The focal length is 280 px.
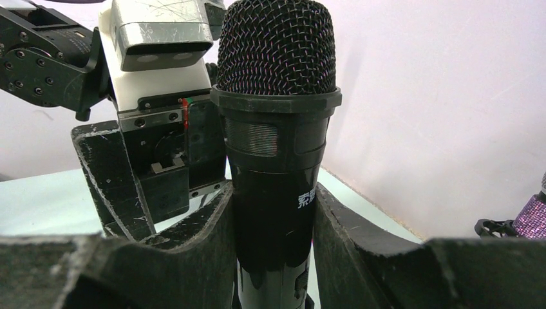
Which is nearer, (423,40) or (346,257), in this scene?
(346,257)

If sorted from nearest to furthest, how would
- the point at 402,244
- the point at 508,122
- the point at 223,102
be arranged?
the point at 402,244
the point at 223,102
the point at 508,122

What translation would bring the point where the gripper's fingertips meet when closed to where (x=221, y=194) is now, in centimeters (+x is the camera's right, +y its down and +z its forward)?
(-2.3, 0.0, -2.7)

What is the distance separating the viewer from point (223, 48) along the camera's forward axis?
94 millimetres

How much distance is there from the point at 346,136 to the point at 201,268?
26.55 inches

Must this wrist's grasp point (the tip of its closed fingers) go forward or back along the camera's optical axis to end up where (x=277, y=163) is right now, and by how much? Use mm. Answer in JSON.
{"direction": "back", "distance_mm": 53}

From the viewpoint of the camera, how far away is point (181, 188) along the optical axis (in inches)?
7.54

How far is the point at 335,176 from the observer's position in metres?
0.755

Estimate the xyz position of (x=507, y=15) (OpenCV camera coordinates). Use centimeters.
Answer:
(33.7, -20.3, 39.8)

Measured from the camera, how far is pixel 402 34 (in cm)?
53.5

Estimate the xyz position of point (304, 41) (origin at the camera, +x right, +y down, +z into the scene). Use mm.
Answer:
(9, -35, 84)

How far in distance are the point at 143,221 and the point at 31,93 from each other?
0.149 m

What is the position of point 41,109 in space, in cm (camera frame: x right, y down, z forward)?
(-51.5, -10.2, 60.4)

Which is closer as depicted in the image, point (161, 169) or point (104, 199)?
point (104, 199)

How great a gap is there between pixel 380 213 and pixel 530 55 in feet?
1.219

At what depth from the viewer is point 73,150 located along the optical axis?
67.2 cm

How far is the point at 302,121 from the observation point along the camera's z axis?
0.090 metres

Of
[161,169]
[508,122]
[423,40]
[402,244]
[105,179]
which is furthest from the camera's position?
[423,40]

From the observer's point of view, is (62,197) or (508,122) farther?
(62,197)

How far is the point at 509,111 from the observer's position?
1.368ft

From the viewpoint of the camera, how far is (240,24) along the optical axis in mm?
86

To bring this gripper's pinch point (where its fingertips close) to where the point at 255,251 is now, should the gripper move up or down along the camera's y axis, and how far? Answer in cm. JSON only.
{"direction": "down", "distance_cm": 2.4}

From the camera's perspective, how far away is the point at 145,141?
16.4 centimetres

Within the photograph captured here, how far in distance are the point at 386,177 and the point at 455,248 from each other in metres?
0.634

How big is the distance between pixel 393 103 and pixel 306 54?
55.1 cm

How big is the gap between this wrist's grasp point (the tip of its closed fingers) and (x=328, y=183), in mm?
567

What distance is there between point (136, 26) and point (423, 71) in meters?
0.527
